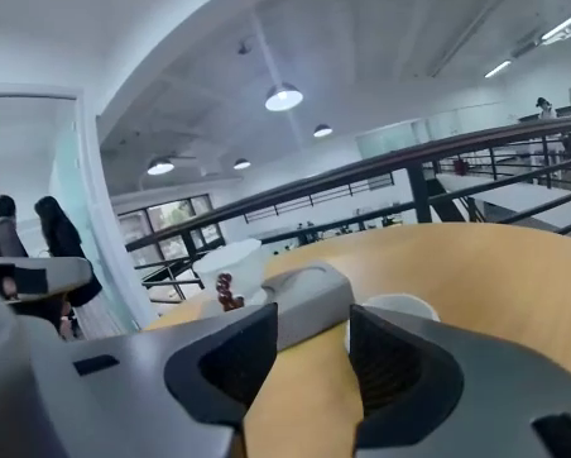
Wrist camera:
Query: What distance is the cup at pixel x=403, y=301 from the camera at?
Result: about 0.180 m
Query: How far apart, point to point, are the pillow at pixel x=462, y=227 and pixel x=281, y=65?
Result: This image doesn't seem to have a pillow in it.
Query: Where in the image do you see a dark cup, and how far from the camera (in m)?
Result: I can't find the dark cup in this picture.
